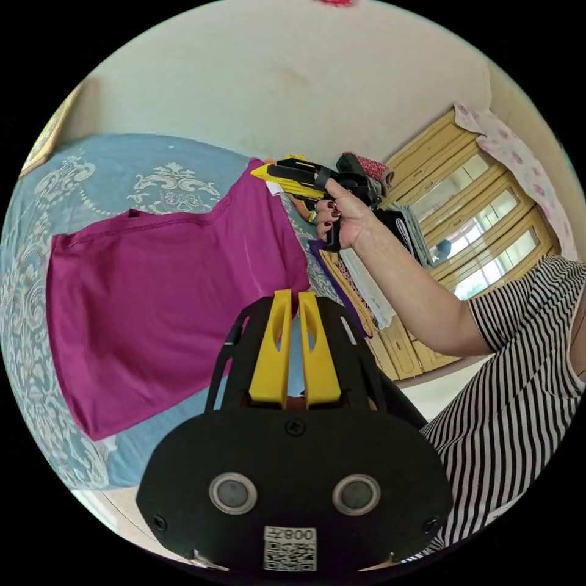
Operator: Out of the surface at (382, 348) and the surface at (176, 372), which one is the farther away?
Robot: The surface at (382, 348)
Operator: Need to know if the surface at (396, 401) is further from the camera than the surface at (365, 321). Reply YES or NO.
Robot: NO
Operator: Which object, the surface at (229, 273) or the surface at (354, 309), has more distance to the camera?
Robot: The surface at (354, 309)
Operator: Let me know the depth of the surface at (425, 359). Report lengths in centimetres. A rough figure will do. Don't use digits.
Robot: One hundred fifty-two centimetres
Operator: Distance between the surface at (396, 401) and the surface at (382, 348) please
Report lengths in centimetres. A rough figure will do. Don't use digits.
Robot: One hundred seventy-seven centimetres
